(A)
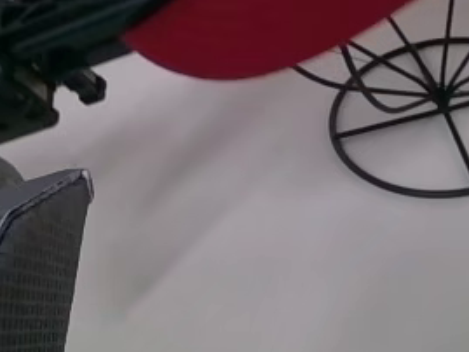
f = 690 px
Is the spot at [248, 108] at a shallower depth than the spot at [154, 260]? no
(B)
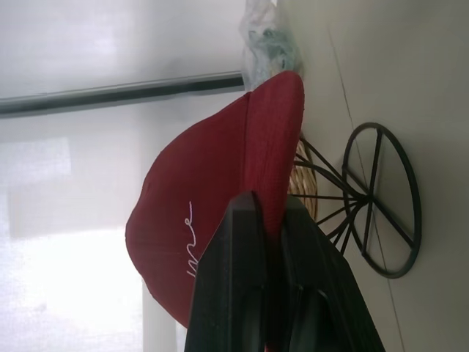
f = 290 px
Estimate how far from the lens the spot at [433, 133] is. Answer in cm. ~18.0 cm
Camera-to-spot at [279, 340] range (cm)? ~6.5 cm
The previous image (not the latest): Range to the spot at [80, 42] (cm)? ~26.4 cm
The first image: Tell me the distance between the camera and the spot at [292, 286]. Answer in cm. ~33.3 cm
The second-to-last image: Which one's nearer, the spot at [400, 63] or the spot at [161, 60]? the spot at [161, 60]
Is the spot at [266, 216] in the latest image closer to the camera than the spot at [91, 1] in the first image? yes
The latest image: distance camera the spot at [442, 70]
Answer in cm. ~16.7 cm
